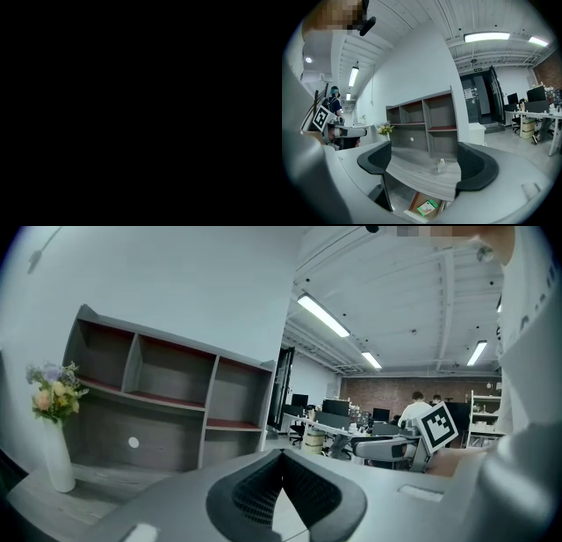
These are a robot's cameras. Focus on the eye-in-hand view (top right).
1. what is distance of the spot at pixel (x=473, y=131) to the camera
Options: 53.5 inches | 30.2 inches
30.2 inches
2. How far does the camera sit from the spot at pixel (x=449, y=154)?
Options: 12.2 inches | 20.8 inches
20.8 inches
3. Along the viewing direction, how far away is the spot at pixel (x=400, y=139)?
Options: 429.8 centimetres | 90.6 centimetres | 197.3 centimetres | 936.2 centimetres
90.6 centimetres
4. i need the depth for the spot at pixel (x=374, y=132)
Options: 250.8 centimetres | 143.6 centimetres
143.6 centimetres
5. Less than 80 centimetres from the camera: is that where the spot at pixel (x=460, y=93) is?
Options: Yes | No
Yes
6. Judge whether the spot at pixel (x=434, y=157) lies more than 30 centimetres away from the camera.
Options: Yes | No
Yes
